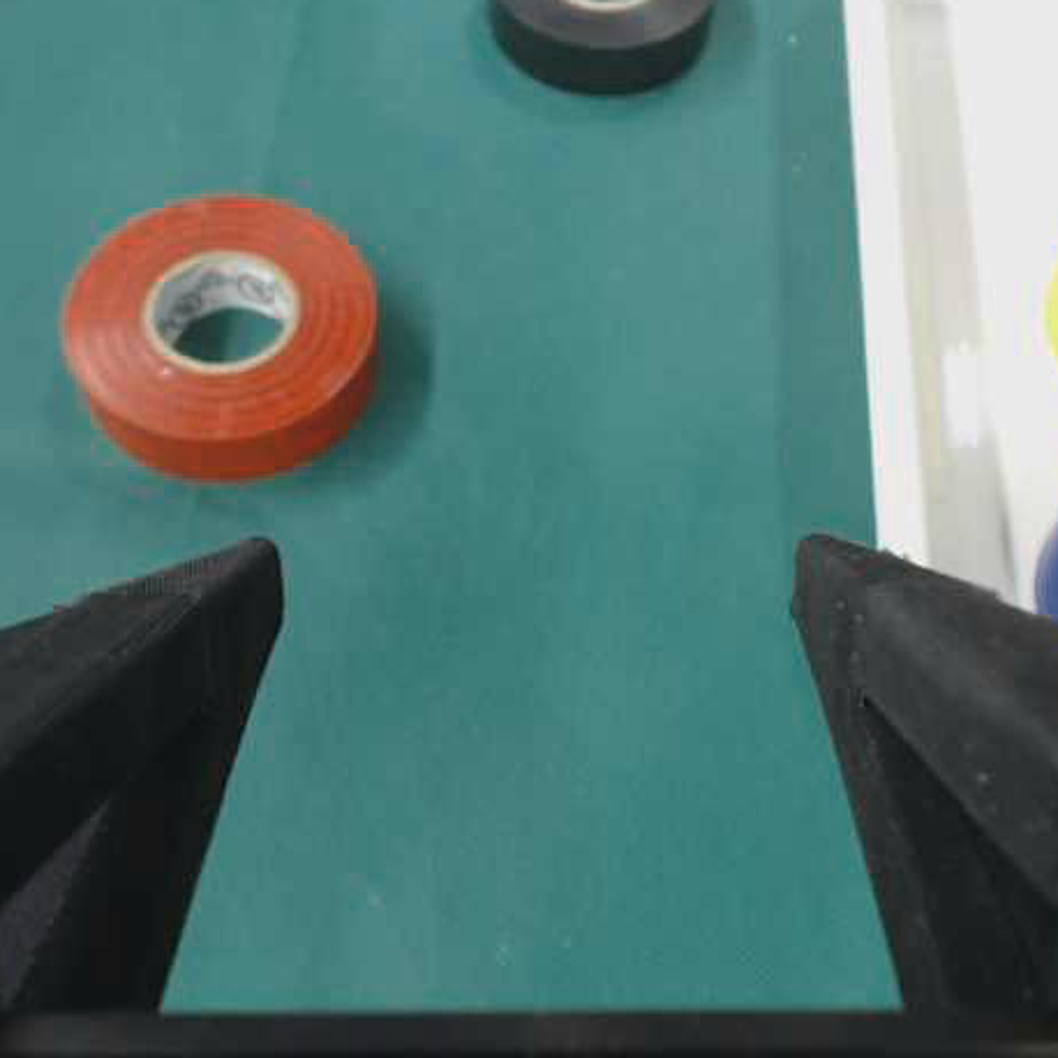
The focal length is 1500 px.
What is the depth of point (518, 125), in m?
0.412
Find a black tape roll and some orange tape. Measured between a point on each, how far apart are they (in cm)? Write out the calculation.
Black tape roll: at (624, 42), depth: about 40.5 cm
Orange tape: at (243, 421), depth: about 33.8 cm
Difference across the image: about 13.9 cm
Depth difference = 40.5 - 33.8 = 6.7 cm
Straight-line distance = sqrt(difference across the image^2 + depth difference^2) = sqrt(13.9^2 + 6.7^2) = 15.4 cm
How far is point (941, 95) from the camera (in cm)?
42.3
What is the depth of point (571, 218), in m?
0.396
